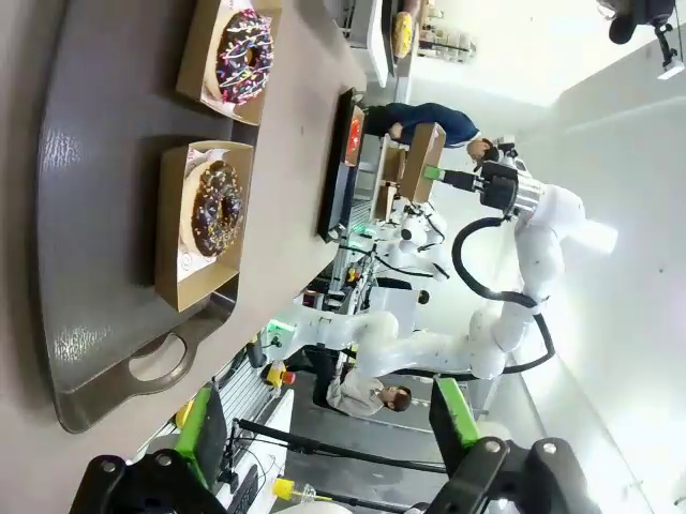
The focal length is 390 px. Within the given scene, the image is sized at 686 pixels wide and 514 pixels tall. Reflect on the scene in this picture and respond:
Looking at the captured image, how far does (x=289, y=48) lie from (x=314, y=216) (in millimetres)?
432

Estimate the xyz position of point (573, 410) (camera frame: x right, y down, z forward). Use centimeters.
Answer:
(191.9, 117.8, 257.9)

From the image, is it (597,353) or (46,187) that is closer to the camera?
(46,187)

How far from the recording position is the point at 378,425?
4.305m

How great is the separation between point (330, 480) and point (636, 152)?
456.9 cm

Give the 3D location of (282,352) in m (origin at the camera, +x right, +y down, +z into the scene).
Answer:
(-0.168, 0.275, 1.185)

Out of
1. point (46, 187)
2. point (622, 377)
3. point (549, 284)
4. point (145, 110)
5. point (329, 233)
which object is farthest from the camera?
point (622, 377)

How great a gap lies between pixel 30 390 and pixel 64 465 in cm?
8.3

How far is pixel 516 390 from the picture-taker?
382.3cm

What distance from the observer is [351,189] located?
45.97 inches

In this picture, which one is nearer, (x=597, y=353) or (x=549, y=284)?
(x=549, y=284)

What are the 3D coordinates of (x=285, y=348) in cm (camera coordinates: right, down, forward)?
(-15.6, 25.8, 117.3)

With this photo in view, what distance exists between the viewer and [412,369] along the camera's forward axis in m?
1.088

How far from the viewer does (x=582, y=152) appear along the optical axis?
3156mm

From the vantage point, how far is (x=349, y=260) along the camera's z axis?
9.429ft

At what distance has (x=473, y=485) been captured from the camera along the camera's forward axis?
0.078 meters

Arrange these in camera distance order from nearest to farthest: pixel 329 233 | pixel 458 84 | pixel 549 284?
pixel 549 284 < pixel 329 233 < pixel 458 84

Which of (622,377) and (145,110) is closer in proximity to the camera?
(145,110)

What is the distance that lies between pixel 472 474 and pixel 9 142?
252mm

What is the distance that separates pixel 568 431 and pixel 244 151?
328.5 centimetres

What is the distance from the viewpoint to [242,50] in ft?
1.012

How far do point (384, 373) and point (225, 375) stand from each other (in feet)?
1.478

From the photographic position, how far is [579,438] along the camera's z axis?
7.742 feet
